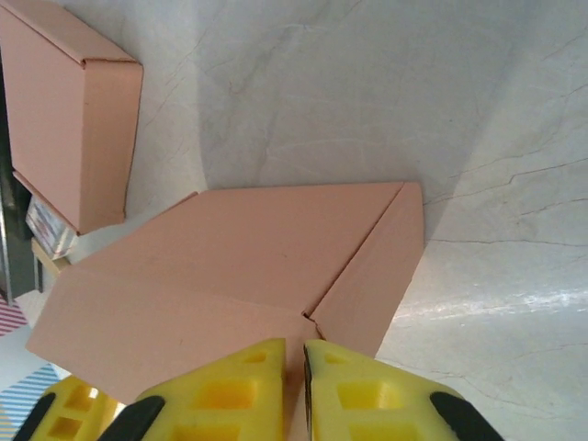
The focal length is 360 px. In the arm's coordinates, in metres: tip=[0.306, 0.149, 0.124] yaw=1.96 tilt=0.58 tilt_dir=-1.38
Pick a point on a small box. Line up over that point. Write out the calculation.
Small box: pixel (56, 238)
Spot straight below the gripper: (364, 283)
Offset right in the image ≈ -0.372 m
Offset up in the image ≈ -0.082 m (measured in the arm's xy plane; from this camera angle, the point appears above the landing spot)
Image right, in the arm's axes = (cos(yaw), sin(yaw)) = (cos(1.96), sin(1.96)) = (-0.379, 0.925)
Image up, in the arm's axes = (-sin(yaw), cos(yaw)) = (-0.925, -0.379)
Move = offset right × image right + offset up × image up = -0.372 × (-0.379, 0.925) + (-0.082) × (-0.925, -0.379) = (0.217, -0.313) m
Goal = tip + move = (0.306, 0.149) + (0.217, -0.313) = (0.523, -0.164) m
Length of the move = √(0.217² + (-0.313)²) = 0.381 m
Lined up before the move (within 0.02 m)? 0.381 ≥ 0.02, so no
